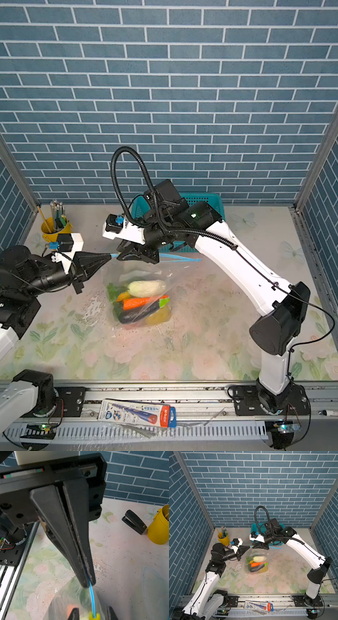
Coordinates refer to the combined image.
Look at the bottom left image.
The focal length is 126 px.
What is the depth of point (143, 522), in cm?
55.5
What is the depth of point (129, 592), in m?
0.413
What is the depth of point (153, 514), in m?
0.579
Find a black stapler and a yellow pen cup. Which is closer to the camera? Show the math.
Black stapler: at (135, 522), depth ≈ 50.6 cm
Yellow pen cup: at (161, 525), depth ≈ 44.0 cm
Depths: 44.0 < 50.6
Answer: yellow pen cup
